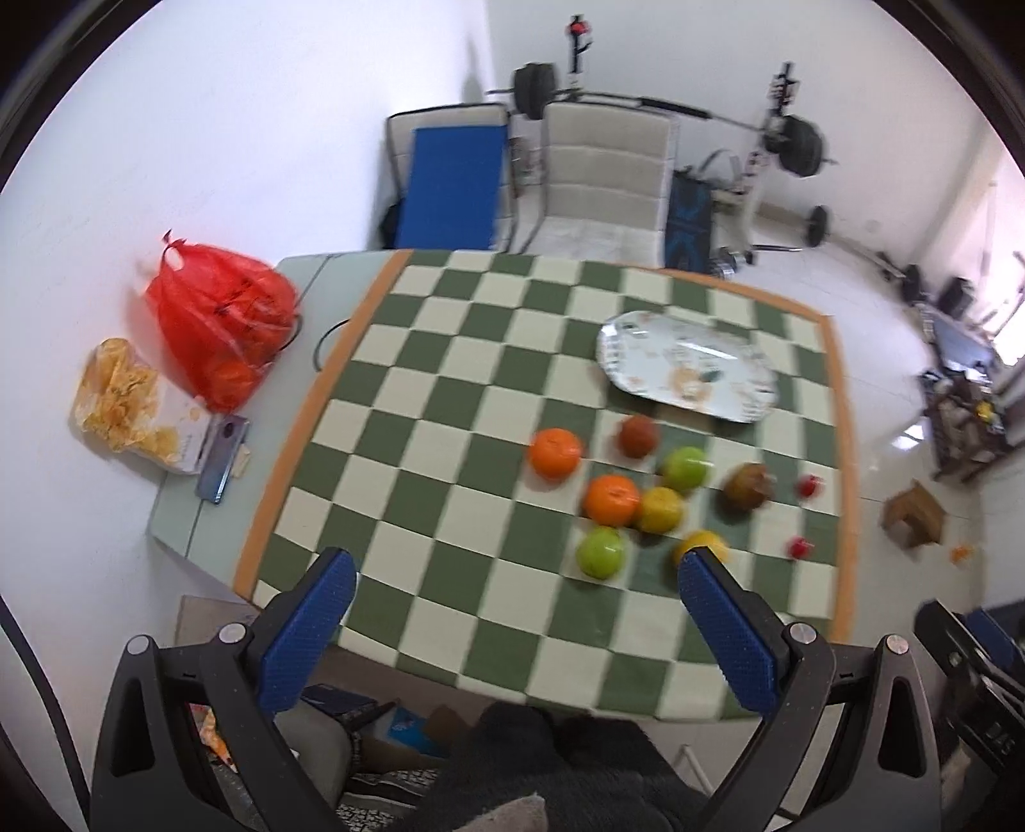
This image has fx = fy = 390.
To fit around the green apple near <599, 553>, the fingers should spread 0.06 metres.
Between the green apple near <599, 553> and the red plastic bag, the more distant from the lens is the red plastic bag.
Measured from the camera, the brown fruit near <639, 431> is 0.46 metres away.
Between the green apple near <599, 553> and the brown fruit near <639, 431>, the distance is 0.15 metres.
